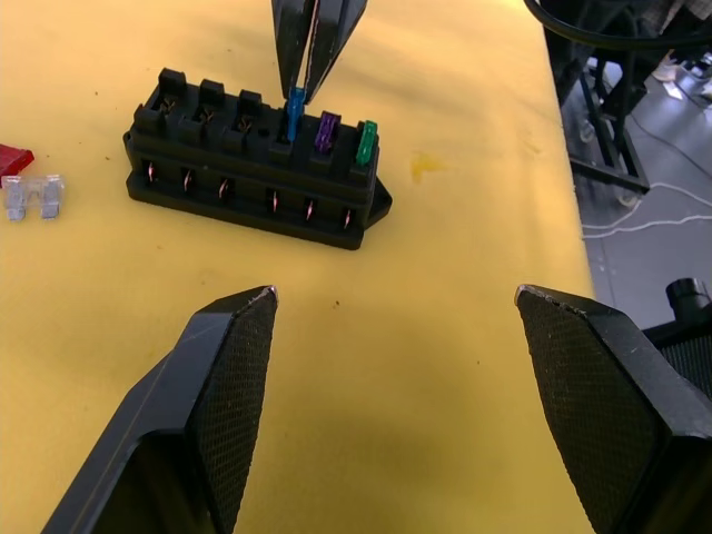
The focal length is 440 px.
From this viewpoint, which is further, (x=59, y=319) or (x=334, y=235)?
(x=334, y=235)

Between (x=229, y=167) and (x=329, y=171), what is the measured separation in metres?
0.037

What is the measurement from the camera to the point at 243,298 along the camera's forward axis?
0.089m

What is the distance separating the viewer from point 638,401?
0.201 ft

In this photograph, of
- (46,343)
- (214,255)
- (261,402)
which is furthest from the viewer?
(214,255)

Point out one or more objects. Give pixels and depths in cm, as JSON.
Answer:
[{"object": "black rectangular plastic fuse box", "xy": [255, 168], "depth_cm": 16.1}]

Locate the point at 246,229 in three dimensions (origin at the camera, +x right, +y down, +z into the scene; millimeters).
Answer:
(-43, -13, 173)

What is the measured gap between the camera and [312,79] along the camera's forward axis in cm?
15.8

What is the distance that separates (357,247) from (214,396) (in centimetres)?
11.8

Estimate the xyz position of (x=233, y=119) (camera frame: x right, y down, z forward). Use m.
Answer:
(-0.047, -0.055, 0.169)

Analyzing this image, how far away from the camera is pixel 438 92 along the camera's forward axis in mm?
272

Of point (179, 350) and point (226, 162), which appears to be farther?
point (226, 162)

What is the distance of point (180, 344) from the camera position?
6.9 centimetres

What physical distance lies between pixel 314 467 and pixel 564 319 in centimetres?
7.8

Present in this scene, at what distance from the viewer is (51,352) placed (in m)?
0.125

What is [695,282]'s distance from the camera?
487mm

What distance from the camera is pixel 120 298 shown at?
0.462 ft

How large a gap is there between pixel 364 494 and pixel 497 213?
5.94 inches
